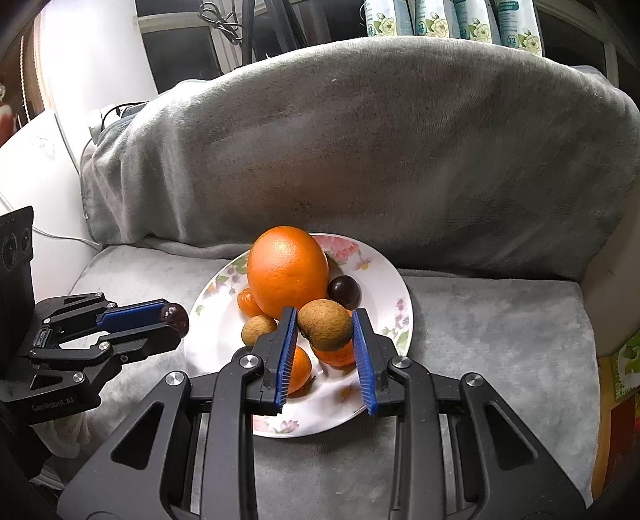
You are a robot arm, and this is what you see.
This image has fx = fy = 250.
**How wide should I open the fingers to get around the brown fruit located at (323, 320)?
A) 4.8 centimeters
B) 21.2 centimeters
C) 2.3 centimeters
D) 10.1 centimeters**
C)

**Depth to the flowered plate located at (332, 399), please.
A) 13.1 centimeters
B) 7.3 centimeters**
A)

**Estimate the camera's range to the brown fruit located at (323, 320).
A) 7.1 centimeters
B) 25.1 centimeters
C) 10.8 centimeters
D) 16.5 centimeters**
C)

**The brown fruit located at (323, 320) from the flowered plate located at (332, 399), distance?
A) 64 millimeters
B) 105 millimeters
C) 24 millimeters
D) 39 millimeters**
A)

